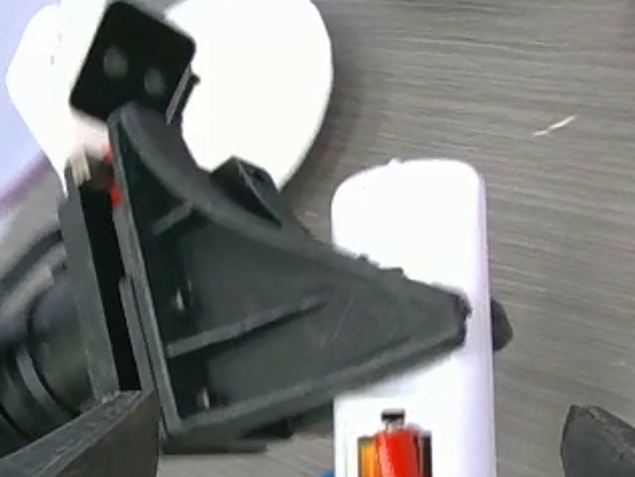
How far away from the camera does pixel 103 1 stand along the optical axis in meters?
0.260

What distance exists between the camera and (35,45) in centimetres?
27.0

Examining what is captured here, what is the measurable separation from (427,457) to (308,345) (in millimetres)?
42

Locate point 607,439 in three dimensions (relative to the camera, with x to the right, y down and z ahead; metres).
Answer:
(0.046, 0.032, 0.120)

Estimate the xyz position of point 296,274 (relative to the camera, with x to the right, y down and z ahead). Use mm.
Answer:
(-5, 10, 212)

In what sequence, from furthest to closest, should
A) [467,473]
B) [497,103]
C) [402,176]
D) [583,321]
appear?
1. [497,103]
2. [583,321]
3. [402,176]
4. [467,473]

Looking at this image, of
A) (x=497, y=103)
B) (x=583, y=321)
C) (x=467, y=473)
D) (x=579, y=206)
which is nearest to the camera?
(x=467, y=473)

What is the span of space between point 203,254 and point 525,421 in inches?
8.69

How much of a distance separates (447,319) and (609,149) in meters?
0.275

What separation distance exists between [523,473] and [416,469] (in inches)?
7.90

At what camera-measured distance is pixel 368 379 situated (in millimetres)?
196

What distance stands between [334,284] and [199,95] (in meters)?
0.403

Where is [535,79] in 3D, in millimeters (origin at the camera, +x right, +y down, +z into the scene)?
(129, -93, 467)

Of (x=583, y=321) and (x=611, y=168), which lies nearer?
(x=583, y=321)

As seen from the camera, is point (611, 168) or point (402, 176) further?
point (611, 168)

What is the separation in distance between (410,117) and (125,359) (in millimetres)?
319

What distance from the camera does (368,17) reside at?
557 mm

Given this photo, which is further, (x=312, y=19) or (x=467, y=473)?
(x=312, y=19)

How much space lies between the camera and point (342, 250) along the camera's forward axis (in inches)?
8.25

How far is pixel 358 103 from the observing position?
528 millimetres

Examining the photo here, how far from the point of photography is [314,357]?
0.204m

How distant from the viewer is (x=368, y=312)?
199 mm

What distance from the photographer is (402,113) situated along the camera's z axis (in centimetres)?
50.5
